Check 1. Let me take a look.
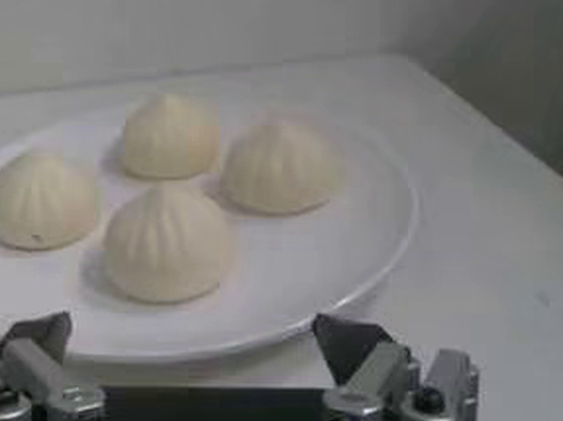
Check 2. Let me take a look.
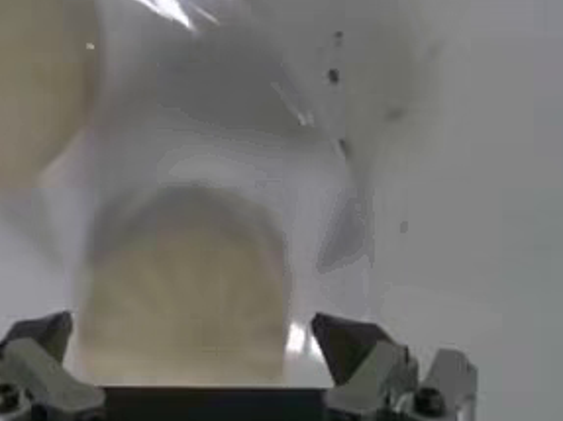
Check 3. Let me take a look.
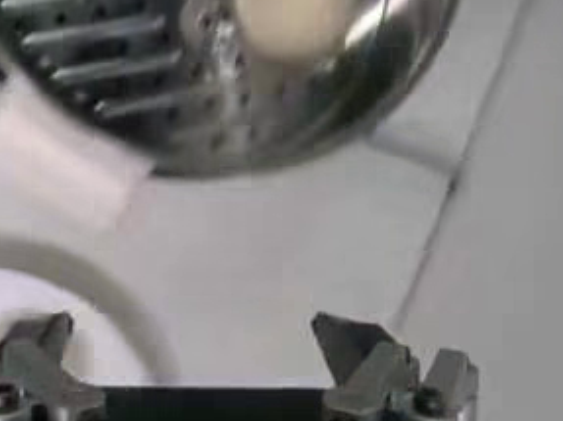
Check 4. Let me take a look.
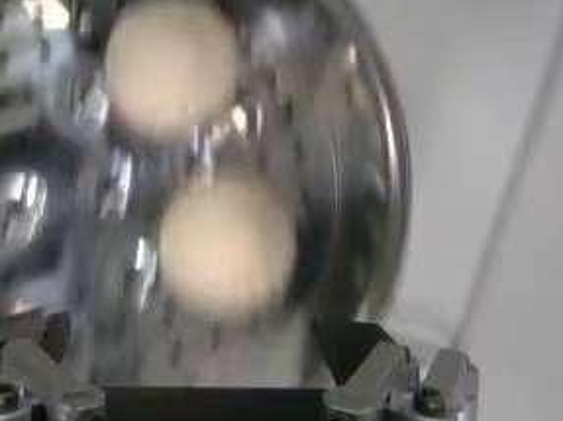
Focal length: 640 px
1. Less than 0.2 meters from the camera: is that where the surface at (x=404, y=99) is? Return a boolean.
False
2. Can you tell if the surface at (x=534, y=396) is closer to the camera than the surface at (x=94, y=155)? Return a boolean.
False
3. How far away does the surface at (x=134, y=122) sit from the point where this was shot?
0.351 meters.
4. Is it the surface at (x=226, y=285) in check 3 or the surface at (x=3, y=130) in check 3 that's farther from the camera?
The surface at (x=226, y=285) in check 3.
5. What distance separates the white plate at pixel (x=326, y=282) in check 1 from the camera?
0.385 meters.
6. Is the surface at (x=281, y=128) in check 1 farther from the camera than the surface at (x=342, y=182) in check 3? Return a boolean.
False
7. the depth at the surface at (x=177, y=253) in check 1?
0.353 meters.
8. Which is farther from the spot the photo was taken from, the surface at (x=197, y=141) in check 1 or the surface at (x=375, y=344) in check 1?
The surface at (x=197, y=141) in check 1.
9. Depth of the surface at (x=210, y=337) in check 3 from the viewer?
0.531 meters.
